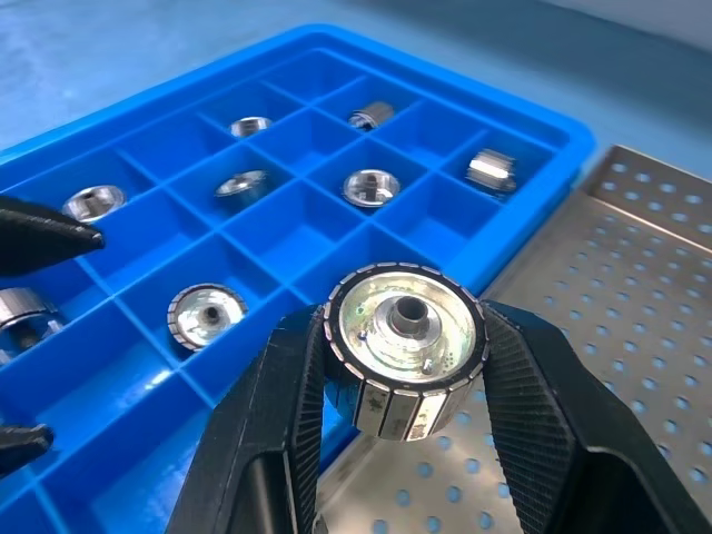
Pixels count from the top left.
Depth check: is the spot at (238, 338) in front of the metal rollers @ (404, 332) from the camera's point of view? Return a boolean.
False
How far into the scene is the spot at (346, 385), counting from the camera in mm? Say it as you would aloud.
Eighty-five millimetres.
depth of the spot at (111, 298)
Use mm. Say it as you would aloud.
One hundred ninety-seven millimetres.
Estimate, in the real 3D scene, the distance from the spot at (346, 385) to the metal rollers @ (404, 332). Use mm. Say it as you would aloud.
Fifteen millimetres.
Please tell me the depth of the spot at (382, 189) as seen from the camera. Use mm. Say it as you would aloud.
Two hundred sixty-eight millimetres.
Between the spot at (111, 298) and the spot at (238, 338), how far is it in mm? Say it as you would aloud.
Sixty millimetres.
